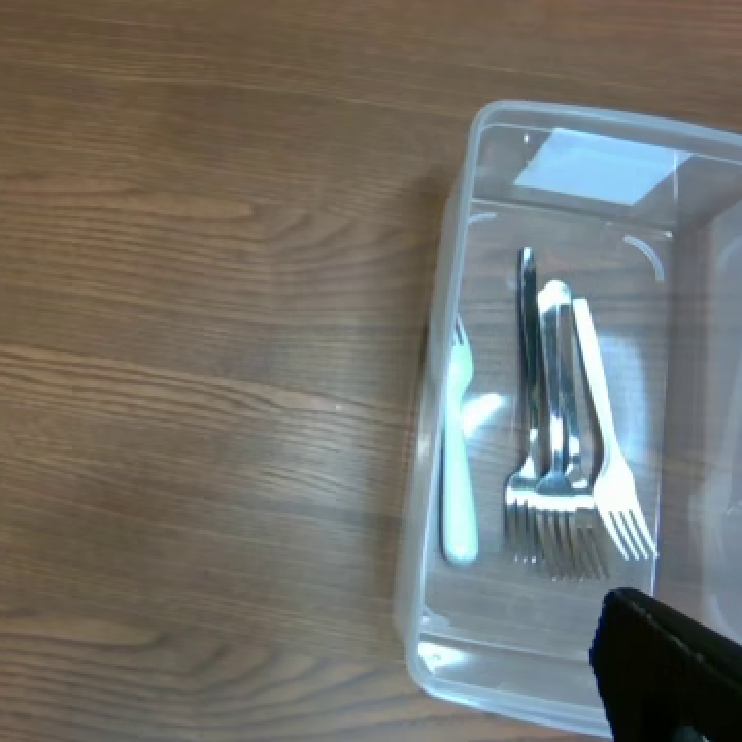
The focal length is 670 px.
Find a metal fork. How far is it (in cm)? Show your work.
Location: (561, 503)
Endpoints: (538, 295), (573, 575)
Size in pixels = √((573 − 538)² + (575 − 295)²) = 282 px
Physical size ≈ 18.1 cm
Distance = focal length × physical size / size in pixels = 670 × 18.1 / 282 = 43.0 cm
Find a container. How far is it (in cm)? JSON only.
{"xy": [656, 213], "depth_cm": 44.3}
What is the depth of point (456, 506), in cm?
41.3
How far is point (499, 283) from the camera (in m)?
0.451
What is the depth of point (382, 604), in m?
0.414
